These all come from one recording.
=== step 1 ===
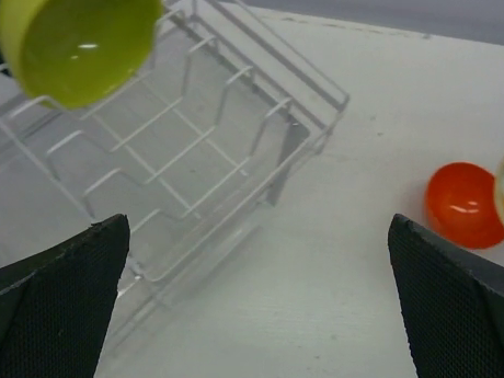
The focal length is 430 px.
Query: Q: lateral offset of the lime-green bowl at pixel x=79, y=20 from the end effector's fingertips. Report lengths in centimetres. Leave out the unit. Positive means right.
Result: -12.6
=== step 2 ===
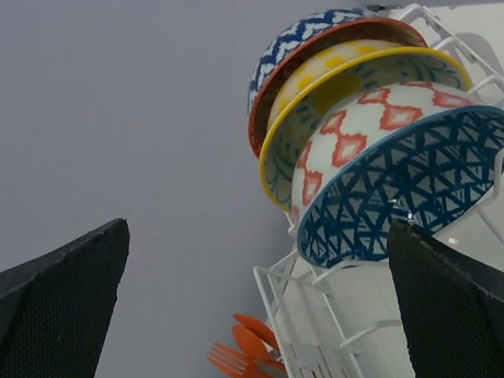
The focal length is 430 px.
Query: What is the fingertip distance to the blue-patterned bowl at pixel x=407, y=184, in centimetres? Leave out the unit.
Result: 14.5
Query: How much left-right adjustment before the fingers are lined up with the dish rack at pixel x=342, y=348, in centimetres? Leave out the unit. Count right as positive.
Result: 8.0
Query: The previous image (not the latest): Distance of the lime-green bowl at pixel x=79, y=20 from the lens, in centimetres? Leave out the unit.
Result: 28.9
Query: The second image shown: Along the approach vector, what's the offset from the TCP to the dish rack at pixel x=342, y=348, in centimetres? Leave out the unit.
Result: 9.1
